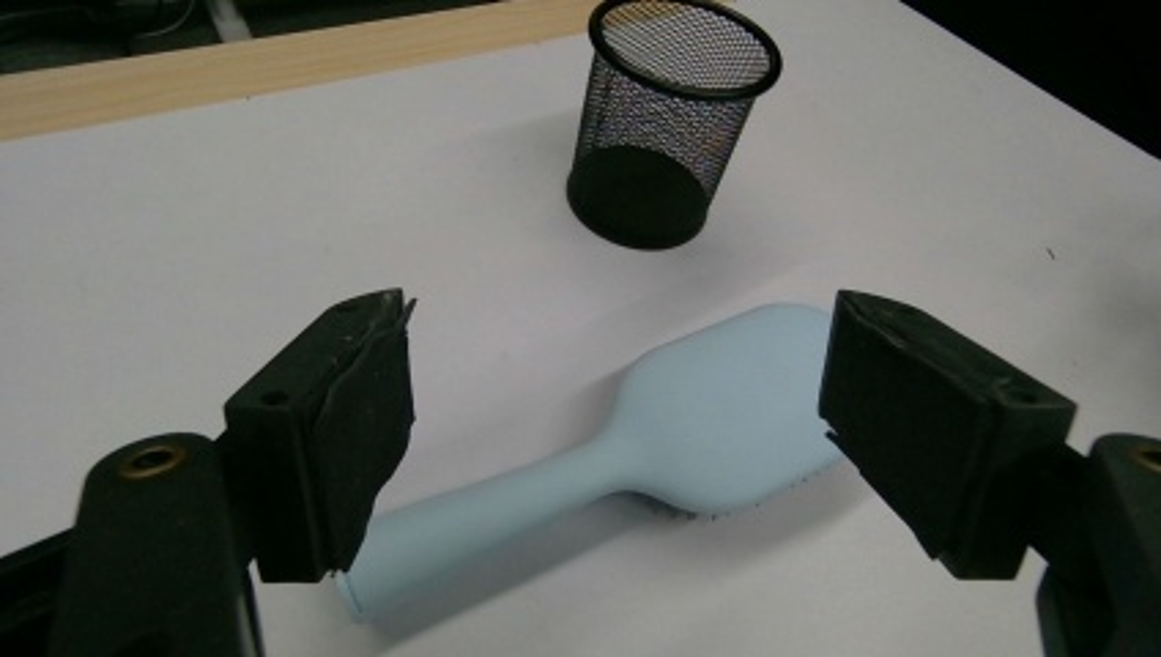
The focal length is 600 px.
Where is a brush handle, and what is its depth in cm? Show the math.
Position in the image: (425, 537)
Opposite edges: (340, 584), (617, 441)
Size in the image = sqrt((617 - 340)^2 + (584 - 441)^2) = 312 px
Actual size ≈ 10.1 cm
Distance = focal length * actual size / size in the image = 600 * 10.1 / 312 = 19.4 cm
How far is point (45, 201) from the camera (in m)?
0.279
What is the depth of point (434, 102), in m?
0.373
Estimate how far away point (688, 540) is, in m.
0.232
